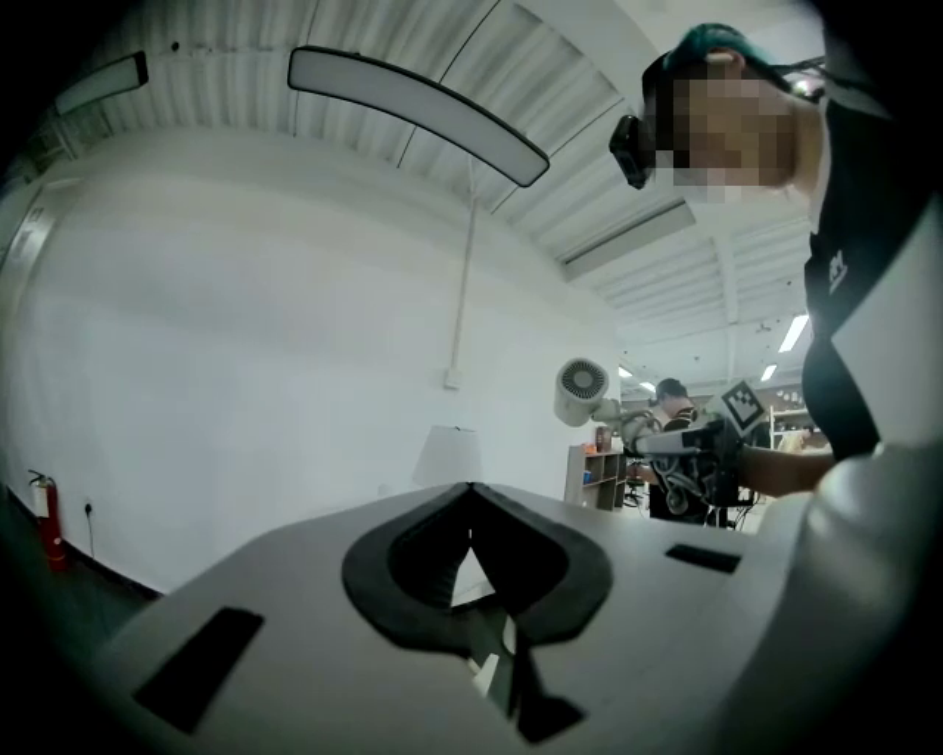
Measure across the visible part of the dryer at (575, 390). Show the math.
Physical size ≈ 7.1 cm
Edges: (555, 380), (600, 403)
Size in pixels = √((600 − 555)² + (403 − 380)²) = 51 px
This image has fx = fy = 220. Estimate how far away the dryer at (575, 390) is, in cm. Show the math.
Distance = focal length × physical size / size in pixels = 220 × 7.1 / 51 = 30.6 cm
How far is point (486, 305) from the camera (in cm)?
130.7
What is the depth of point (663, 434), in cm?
22.7
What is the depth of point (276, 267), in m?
0.743
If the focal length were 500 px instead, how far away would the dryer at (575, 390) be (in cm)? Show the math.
Distance = focal length × physical size / size in pixels = 500 × 7.1 / 51 = 69.6 cm
